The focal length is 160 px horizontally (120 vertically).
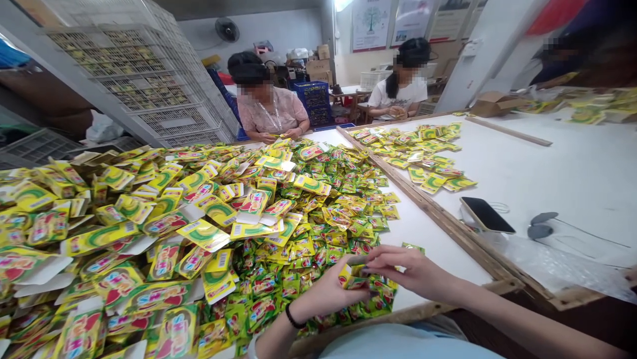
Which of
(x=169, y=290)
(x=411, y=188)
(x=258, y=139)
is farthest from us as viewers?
(x=258, y=139)

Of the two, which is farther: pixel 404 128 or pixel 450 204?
pixel 404 128

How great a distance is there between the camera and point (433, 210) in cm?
49.1

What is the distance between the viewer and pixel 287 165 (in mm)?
544

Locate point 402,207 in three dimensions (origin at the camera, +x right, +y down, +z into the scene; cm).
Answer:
(29.3, 12.8, 54.0)

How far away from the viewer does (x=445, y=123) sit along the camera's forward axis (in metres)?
1.078

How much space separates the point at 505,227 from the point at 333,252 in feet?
1.519

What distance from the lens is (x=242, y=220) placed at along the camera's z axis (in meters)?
0.416

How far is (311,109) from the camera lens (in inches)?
110.20

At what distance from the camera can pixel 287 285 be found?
0.370 meters

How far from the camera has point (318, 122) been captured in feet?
9.935

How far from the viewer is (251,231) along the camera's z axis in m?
0.407

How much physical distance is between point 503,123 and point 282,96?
4.739 feet

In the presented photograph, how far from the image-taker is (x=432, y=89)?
11.704 feet

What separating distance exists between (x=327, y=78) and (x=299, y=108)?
3.721 m

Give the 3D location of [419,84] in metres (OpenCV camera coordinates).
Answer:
(0.737, -0.922, 1.127)

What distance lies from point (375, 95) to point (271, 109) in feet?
2.697

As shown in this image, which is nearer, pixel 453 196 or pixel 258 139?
pixel 453 196

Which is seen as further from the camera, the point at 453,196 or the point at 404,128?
the point at 404,128

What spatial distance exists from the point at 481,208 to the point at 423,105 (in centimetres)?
339.2

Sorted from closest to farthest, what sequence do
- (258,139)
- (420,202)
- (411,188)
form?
(420,202) → (411,188) → (258,139)

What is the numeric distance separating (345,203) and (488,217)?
0.397 m

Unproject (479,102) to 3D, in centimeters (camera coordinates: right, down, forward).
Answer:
(117.3, -73.9, 110.5)
